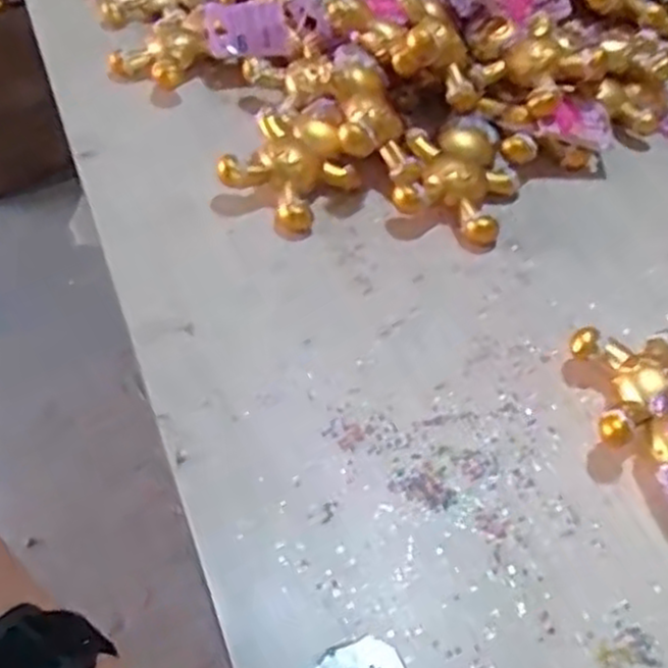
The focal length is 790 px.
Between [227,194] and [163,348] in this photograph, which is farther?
[227,194]

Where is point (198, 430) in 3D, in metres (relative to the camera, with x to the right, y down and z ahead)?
(-0.073, 0.052, 0.425)

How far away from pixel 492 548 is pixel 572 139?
0.32 m

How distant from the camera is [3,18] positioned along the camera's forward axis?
52.07 inches

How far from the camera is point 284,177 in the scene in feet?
1.75

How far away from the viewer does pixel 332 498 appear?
0.40 meters

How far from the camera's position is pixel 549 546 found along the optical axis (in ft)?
1.28

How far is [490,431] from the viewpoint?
1.418ft

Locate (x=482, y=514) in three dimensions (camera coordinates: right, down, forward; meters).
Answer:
(0.075, 0.091, 0.399)

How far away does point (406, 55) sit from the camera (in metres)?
0.55

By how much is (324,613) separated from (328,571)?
20 mm

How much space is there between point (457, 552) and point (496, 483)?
0.04 metres

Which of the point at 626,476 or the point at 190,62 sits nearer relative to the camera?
the point at 626,476

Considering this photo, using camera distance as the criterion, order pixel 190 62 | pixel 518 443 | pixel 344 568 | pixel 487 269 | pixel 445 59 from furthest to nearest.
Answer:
pixel 190 62 > pixel 445 59 > pixel 487 269 > pixel 518 443 > pixel 344 568

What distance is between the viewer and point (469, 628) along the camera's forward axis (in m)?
0.36

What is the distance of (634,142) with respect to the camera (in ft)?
2.01

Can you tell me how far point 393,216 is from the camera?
54.6 centimetres

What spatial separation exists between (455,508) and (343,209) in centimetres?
23.4

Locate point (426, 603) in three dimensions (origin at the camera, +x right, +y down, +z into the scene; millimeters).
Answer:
(43, 125, 370)

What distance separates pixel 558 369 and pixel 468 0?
0.32 metres

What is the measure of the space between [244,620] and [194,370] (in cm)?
14.8

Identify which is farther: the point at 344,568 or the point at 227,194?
the point at 227,194

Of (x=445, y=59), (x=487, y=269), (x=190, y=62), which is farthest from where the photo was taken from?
(x=190, y=62)
